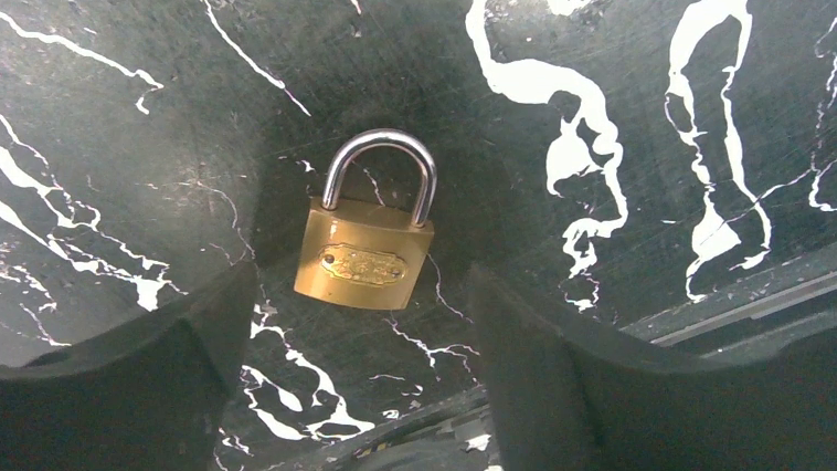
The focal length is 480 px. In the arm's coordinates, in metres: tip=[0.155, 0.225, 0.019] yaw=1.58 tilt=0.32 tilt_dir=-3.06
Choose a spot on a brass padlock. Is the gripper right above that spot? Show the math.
Brass padlock: at (367, 239)
Where the gripper would land: (344, 267)
Error right in the image ≈ 0.007 m
Error up in the image ≈ 0.013 m
Image right, in the arm's axes = (cos(yaw), sin(yaw)) = (cos(1.58), sin(1.58)) = (-0.009, 1.000)
Image up, in the arm's axes = (-sin(yaw), cos(yaw)) = (-1.000, -0.009)
Move = error right × image right + error up × image up = 0.007 × (-0.009, 1.000) + 0.013 × (-1.000, -0.009) = (-0.013, 0.007) m
Target = tip + move = (0.155, 0.225) + (-0.013, 0.007) = (0.142, 0.232) m
Distance to move = √((-0.013)² + 0.007²) = 0.015 m
Lined up (within 0.02 m)? 0.015 < 0.02, so yes
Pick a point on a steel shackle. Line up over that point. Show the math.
Steel shackle: at (383, 136)
Where the gripper would land: (344, 267)
Error right in the image ≈ 0.011 m
Error up in the image ≈ 0.042 m
Image right, in the arm's axes = (cos(yaw), sin(yaw)) = (cos(1.58), sin(1.58)) = (-0.009, 1.000)
Image up, in the arm's axes = (-sin(yaw), cos(yaw)) = (-1.000, -0.009)
Move = error right × image right + error up × image up = 0.011 × (-0.009, 1.000) + 0.042 × (-1.000, -0.009) = (-0.042, 0.011) m
Target = tip + move = (0.155, 0.225) + (-0.042, 0.011) = (0.113, 0.236) m
Distance to move = √((-0.042)² + 0.011²) = 0.043 m
Already lined up (within 0.02 m)? 0.043 ≥ 0.02, so no
